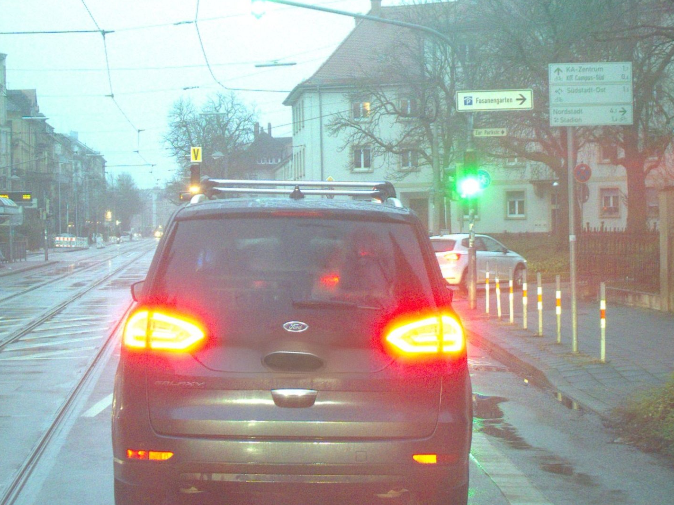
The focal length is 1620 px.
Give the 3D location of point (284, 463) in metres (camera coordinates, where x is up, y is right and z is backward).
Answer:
(-0.96, -0.24, -7.45)

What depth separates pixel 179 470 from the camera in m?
7.52

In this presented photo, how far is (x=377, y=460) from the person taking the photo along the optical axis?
7.55 meters

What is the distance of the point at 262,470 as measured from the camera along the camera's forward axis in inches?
295

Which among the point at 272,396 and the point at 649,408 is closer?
the point at 272,396

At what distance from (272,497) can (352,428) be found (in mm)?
487

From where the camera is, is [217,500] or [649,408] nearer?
[217,500]

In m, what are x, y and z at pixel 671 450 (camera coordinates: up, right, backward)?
(-1.45, 2.46, -11.93)

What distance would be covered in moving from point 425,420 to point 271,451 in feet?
2.38

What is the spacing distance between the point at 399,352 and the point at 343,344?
27cm

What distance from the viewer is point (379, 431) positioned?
750 centimetres

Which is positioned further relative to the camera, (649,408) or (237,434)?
(649,408)

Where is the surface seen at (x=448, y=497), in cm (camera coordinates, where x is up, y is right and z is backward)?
(-113, 52, -757)

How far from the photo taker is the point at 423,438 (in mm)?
7552

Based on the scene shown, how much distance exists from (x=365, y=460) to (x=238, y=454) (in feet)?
1.93

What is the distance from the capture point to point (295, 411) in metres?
7.51

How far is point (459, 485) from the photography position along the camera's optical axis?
24.8ft

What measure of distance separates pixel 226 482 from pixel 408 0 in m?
24.6

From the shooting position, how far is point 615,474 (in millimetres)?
10951

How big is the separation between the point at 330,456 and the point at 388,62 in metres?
24.5

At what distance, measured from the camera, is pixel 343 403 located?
7.50m
